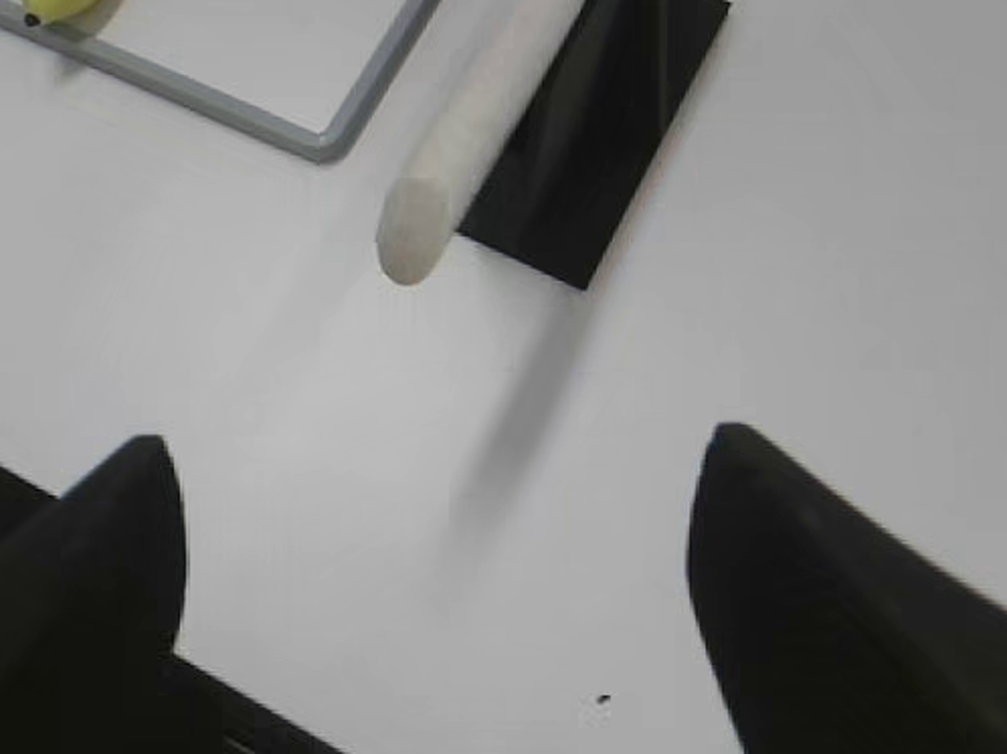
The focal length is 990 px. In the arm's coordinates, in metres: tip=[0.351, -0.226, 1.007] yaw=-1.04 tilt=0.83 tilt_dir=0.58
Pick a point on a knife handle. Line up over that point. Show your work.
Knife handle: pixel (498, 89)
Where the gripper would land: (467, 647)
Error right in the picture ≈ 0.012 m
Error up in the picture ≈ 0.123 m
Picture right, in the arm's axes = (cos(yaw), sin(yaw)) = (cos(-1.04), sin(-1.04)) = (0.506, -0.862)
Picture up, in the arm's axes = (-sin(yaw), cos(yaw)) = (0.862, 0.506)
Move = error right · picture right + error up · picture up = 0.012 · (0.506, -0.862) + 0.123 · (0.862, 0.506) = (0.112, 0.052) m
New position = tip + move = (0.351, -0.226) + (0.112, 0.052) = (0.463, -0.174) m
Length of the move = √(0.112² + 0.052²) = 0.123 m
Lined up to begin with (within 0.02 m)? 0.123 ≥ 0.02, so no
